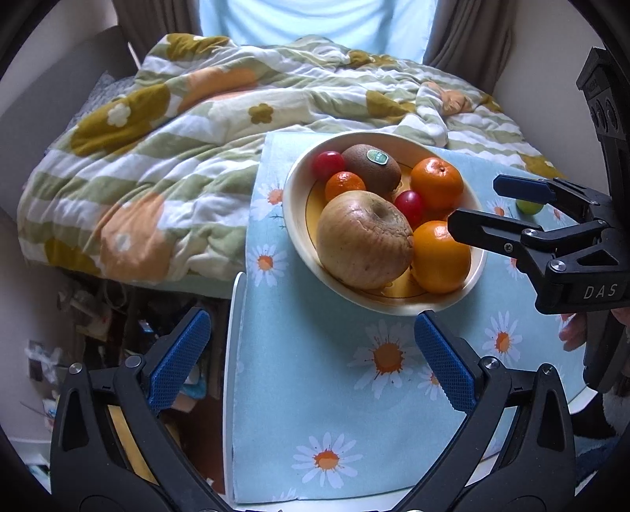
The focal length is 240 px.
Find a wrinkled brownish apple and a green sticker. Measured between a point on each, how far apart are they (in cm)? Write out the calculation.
Wrinkled brownish apple: at (364, 244), depth: about 14.3 cm
Green sticker: at (375, 155), depth: about 21.9 cm
Offset in the image plane: about 8.9 cm
Depth offset = 21.9 - 14.3 = 7.6 cm
Distance = sqrt(offset in the image plane^2 + depth offset^2) = sqrt(8.9^2 + 7.6^2) = 11.7 cm
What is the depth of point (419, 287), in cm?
19.0
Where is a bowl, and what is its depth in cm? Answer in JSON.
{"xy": [302, 196], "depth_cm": 22.5}
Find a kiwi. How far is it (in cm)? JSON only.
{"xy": [381, 178], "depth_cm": 21.6}
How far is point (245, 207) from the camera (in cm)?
43.1
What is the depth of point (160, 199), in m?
0.47
